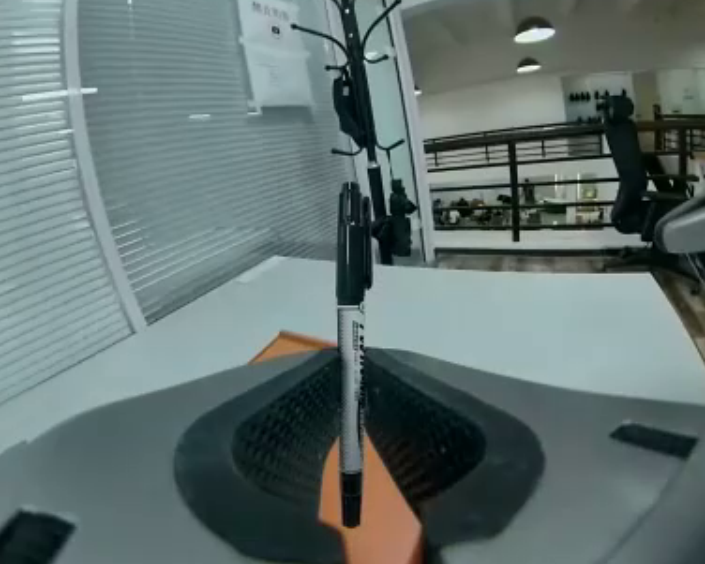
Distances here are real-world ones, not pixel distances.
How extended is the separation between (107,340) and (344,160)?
3.751 feet

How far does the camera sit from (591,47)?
7.889ft

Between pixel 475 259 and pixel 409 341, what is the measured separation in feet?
6.69

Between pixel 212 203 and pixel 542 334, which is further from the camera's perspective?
pixel 212 203

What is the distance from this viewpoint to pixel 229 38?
25.13 inches

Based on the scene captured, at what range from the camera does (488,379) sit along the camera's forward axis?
0.08 m

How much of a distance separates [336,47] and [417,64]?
351.4cm

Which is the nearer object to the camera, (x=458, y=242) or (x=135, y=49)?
(x=135, y=49)

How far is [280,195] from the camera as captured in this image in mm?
960

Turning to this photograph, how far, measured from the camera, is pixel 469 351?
1.356 feet

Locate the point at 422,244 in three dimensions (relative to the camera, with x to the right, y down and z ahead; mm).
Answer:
(592, -303, 2337)

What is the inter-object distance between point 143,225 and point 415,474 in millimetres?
757

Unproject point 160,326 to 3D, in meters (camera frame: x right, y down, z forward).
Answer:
(-0.456, 0.126, 0.619)

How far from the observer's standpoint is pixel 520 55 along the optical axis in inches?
111.87

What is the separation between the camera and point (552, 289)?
48.6 cm

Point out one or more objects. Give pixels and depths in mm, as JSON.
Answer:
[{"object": "white printed barrel", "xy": [349, 351], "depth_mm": 115}]

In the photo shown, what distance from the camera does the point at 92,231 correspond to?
1.595 feet

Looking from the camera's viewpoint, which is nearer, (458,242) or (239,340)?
(239,340)
